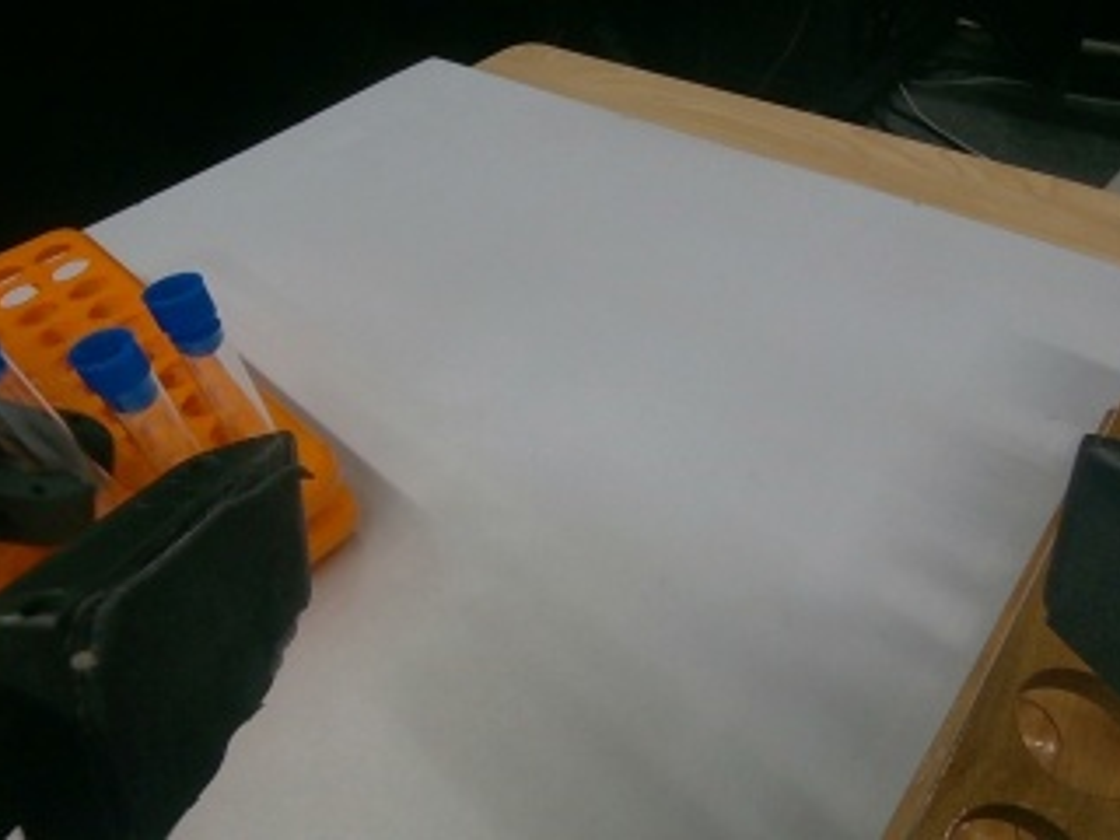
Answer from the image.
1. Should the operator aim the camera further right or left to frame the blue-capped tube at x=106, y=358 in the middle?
Left
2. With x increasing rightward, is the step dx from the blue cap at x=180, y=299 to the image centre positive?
Yes
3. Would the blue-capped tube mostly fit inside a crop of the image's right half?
No
